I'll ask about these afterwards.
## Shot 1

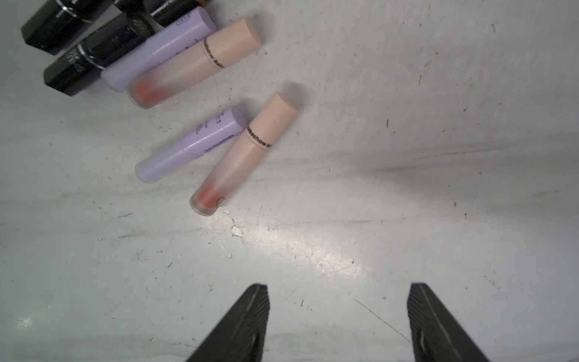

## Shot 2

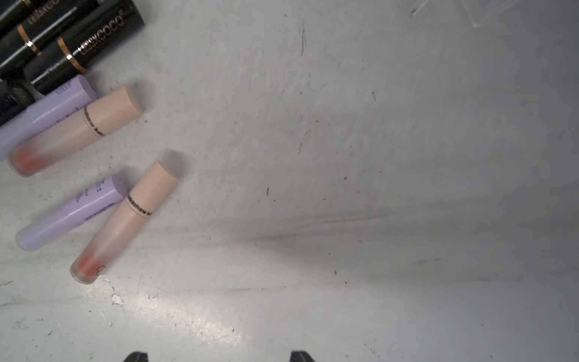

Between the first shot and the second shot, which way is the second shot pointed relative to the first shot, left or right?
right
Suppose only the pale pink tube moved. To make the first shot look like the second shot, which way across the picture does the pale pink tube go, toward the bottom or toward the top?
toward the bottom
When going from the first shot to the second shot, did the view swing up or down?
up
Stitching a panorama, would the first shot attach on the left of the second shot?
yes
